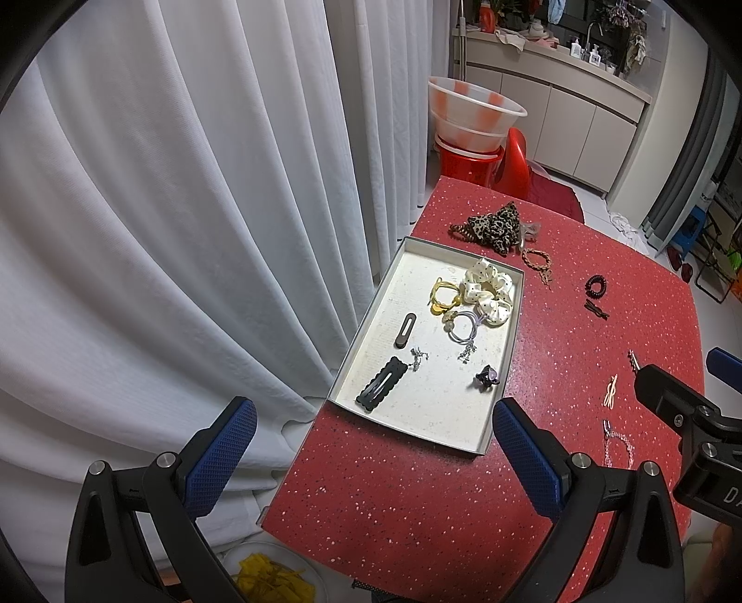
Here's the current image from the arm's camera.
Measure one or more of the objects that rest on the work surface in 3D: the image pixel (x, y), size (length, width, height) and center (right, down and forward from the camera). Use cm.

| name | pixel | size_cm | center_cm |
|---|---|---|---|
| leopard print scrunchie | [500, 231] | [14.1, 8.3, 4.0] | [22.1, -12.6, 47.6] |

